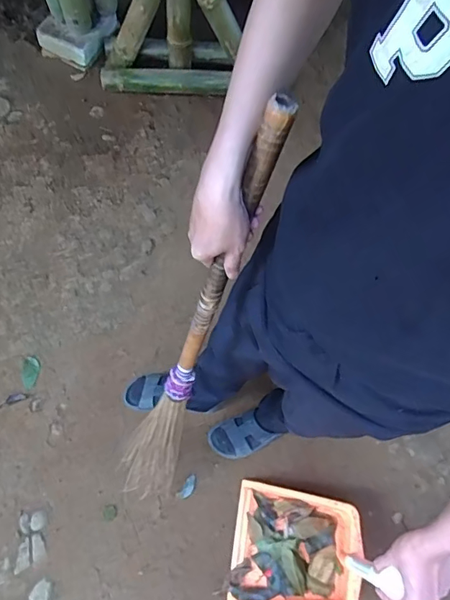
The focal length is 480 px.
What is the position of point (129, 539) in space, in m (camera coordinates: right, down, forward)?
(-0.255, 0.637, 1.268)

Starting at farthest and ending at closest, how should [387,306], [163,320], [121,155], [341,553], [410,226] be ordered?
[121,155]
[163,320]
[341,553]
[387,306]
[410,226]

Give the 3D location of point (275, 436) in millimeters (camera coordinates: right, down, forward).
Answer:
(142, 381, 1337)

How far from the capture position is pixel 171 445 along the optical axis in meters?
1.016

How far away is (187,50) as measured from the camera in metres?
1.776

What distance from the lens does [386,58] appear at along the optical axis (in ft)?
0.866

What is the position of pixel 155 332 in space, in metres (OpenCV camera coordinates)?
(-0.214, 0.101, 1.475)

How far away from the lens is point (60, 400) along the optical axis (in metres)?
1.387

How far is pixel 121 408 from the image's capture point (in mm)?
1362

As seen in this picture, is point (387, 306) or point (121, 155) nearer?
point (387, 306)

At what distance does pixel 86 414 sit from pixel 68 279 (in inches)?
16.85

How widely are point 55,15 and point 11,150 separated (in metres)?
0.527

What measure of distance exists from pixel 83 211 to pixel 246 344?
104.7cm

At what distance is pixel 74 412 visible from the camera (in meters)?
1.375

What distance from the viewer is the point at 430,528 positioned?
0.592 m

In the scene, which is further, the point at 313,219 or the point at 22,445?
the point at 22,445

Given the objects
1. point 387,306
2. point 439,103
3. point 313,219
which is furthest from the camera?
point 313,219

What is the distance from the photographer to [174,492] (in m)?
1.316

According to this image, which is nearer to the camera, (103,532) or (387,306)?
(387,306)

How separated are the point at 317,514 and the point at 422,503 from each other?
0.988 feet

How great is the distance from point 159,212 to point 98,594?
3.740 feet

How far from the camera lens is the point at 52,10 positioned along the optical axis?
175.2cm

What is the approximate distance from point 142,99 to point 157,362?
40.61 inches
